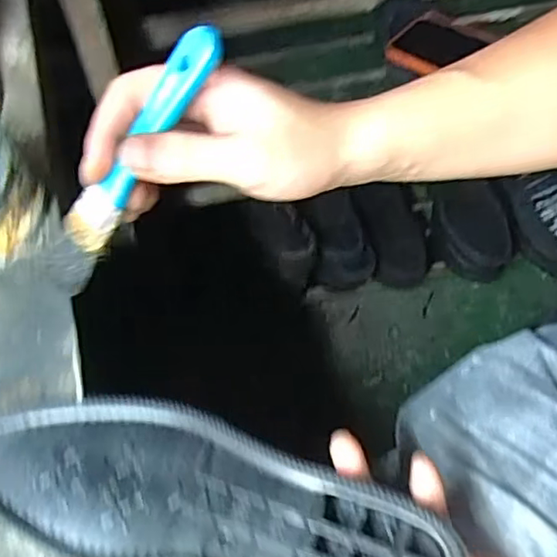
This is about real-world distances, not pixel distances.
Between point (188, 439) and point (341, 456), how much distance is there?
89mm

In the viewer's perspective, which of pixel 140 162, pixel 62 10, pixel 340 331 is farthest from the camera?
pixel 340 331

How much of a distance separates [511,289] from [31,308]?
100.3 cm

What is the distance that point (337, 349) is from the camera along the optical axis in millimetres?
1132

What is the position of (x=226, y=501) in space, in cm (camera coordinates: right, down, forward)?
(-2.8, 12.1, 30.9)

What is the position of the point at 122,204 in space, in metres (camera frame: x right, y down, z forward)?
(-0.083, -0.039, 0.311)

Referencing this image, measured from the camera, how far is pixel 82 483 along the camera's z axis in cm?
32.5

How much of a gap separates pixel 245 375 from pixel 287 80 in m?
0.52

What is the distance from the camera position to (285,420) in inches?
42.98

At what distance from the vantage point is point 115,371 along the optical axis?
3.374ft

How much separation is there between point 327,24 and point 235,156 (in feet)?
2.13

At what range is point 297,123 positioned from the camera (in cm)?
31.4

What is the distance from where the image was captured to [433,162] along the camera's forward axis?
0.38m

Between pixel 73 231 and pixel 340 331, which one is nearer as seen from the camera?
pixel 73 231

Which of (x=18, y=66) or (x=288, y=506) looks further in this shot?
(x=18, y=66)

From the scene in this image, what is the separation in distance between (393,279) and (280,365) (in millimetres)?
264

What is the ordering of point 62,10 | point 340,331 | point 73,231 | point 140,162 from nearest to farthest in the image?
point 140,162, point 73,231, point 62,10, point 340,331

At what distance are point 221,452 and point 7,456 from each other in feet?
0.42

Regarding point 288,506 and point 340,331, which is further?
point 340,331

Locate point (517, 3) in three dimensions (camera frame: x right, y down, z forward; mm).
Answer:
(337, -388, 900)

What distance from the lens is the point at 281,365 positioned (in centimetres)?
111.0

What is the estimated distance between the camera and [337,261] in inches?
40.29

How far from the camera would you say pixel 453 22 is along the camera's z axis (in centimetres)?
86.7
